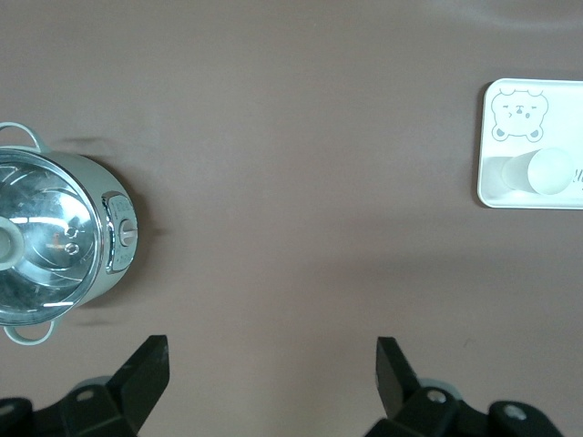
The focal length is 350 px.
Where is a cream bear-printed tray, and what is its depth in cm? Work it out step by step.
Location: (531, 116)
Opposite edges: (529, 208), (533, 80)
Size in the image = √((533 − 529)² + (208 − 80)²) = 128 px
True size ≈ 22.2 cm
Depth = focal length × true size ÷ size in the image = 350 × 22.2 ÷ 128 = 60.7 cm
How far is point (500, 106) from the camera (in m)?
0.610
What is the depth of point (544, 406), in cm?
67.7
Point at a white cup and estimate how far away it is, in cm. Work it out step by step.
Location: (543, 170)
Opposite edges: (538, 149), (538, 193)
Size in the image = 193 − 149 = 44 px
True size ≈ 6.7 cm
Depth = focal length × true size ÷ size in the image = 350 × 6.7 ÷ 44 = 53.3 cm
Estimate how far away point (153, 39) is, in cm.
57.7
